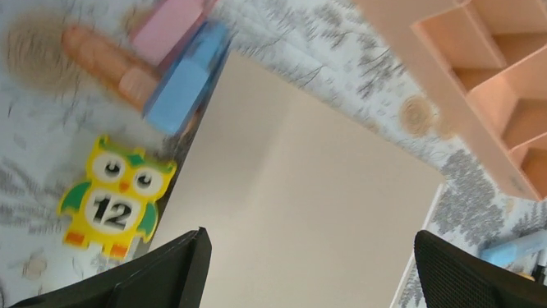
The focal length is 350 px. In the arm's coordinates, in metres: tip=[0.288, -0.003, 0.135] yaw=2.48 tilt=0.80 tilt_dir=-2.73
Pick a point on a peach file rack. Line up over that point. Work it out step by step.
Peach file rack: pixel (506, 63)
Going straight down, the gripper lands at: (239, 187)
Gap right in the picture ≈ 0.208 m
Gap up in the picture ≈ 0.093 m
Picture right, in the arm's axes = (cos(yaw), sin(yaw)) = (cos(2.48), sin(2.48)) = (-0.789, 0.614)
Picture up, in the arm's axes = (-sin(yaw), cos(yaw)) = (-0.614, -0.789)
Move = gap right · picture right + gap up · picture up = 0.208 · (-0.789, 0.614) + 0.093 · (-0.614, -0.789) = (-0.221, 0.054) m
Goal = tip + move = (0.288, -0.003) + (-0.221, 0.054) = (0.067, 0.051) m
Length of the move = √((-0.221)² + 0.054²) = 0.228 m
Lined up already (within 0.02 m)? 0.228 ≥ 0.02, so no
